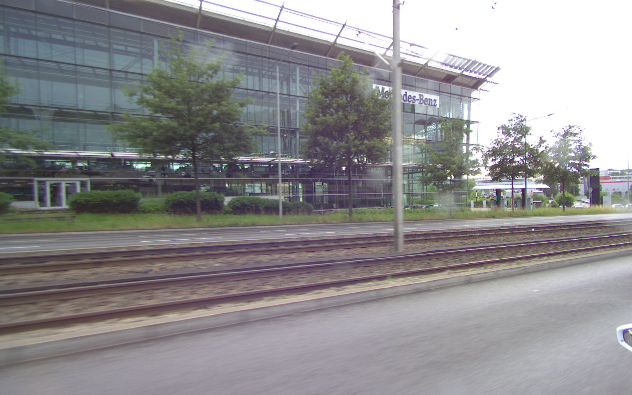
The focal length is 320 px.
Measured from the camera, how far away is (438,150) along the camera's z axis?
32.2 m

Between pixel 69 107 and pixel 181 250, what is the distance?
90.3ft

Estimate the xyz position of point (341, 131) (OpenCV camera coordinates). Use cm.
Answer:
(169, -487, 2410)

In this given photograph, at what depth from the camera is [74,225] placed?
16.8 metres

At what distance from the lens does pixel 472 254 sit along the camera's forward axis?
968 centimetres

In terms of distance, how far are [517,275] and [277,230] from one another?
11358mm

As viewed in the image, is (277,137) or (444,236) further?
(277,137)

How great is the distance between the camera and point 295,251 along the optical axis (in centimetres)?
903

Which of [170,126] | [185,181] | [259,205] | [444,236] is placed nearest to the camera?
[444,236]

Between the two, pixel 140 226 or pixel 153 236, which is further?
pixel 140 226

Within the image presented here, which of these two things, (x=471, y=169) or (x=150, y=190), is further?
(x=150, y=190)

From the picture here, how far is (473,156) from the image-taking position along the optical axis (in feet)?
97.6

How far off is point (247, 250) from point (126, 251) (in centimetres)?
316

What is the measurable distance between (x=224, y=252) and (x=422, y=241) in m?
6.79

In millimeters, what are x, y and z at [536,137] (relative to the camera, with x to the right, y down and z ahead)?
(24685, -6814, 36751)

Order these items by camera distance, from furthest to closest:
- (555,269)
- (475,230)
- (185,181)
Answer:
(185,181)
(475,230)
(555,269)

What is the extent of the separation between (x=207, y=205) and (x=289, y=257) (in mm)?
20166

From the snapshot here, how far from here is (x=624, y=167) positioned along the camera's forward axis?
54.9 m

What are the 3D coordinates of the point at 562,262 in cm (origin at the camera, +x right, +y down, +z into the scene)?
(595, 147, 789)

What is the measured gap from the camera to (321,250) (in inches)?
366

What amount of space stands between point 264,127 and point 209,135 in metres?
3.40

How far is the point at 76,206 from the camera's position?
894 inches

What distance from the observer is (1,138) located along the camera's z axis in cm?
1700
